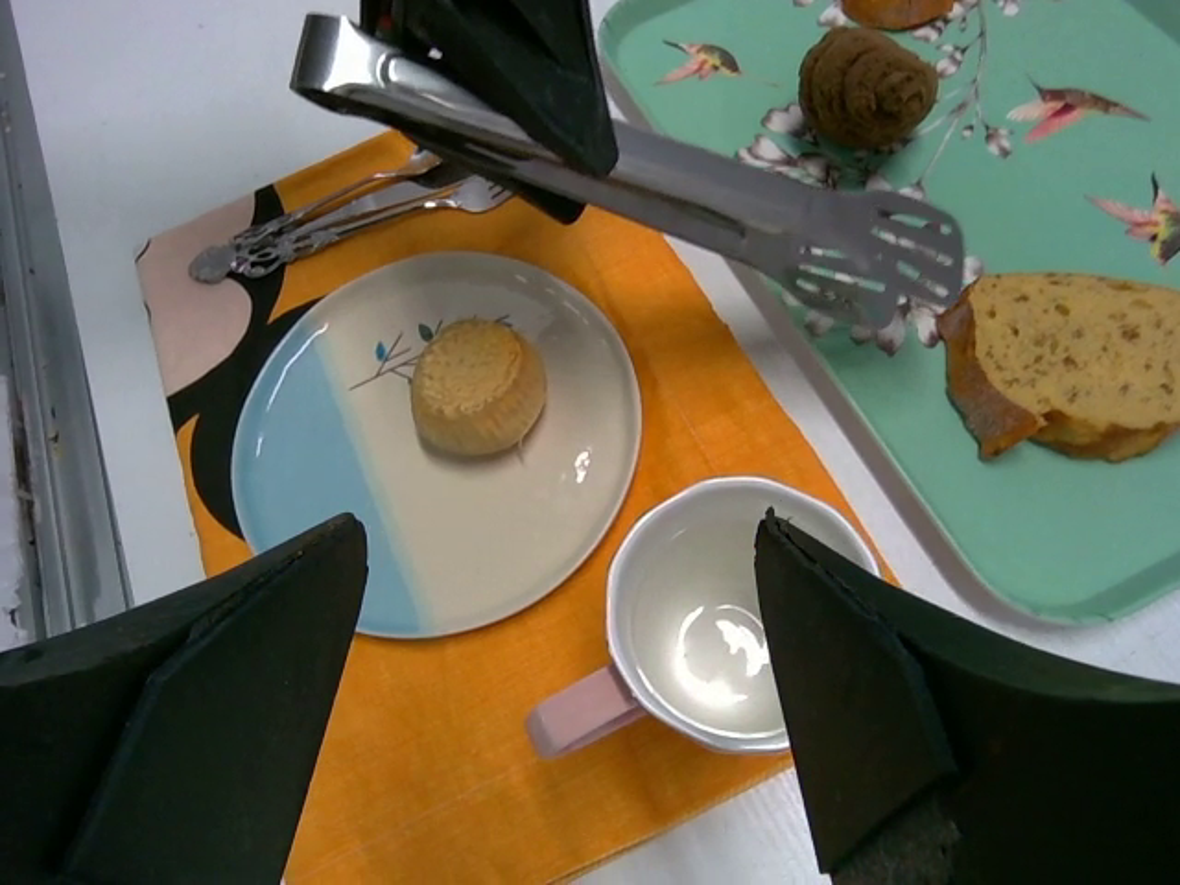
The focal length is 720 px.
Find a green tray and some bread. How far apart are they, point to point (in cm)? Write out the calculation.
Green tray: at (1075, 539), depth ≈ 31.8 cm
Bread: at (1062, 360), depth ≈ 32.4 cm
Difference across the image ≈ 8.0 cm
Depth difference = 32.4 - 31.8 = 0.6 cm
Distance = √(difference across the image² + depth difference²) = √(8.0² + 0.6²) = 8.0 cm
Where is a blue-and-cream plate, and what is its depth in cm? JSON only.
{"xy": [472, 539], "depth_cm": 34.3}
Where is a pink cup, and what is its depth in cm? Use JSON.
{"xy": [686, 640], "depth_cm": 31.2}
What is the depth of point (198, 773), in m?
0.085
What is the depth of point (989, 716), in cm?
6.5
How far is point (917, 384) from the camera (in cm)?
35.4
